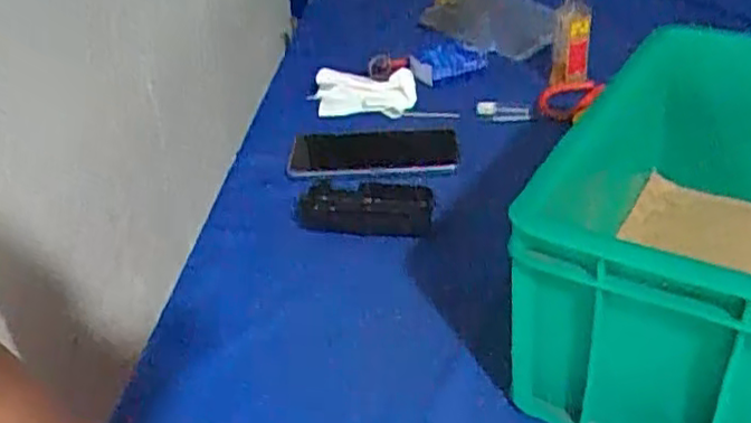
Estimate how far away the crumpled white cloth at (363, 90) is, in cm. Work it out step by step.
Opposite edges: (311, 96), (417, 96)
Actual size ≈ 11.4 cm
Size in the image = 417 - 311 = 106 px
Focal length ≈ 740 px
Distance from the camera = focal length × actual size / size in the image = 740 × 11.4 / 106 = 79.6 cm
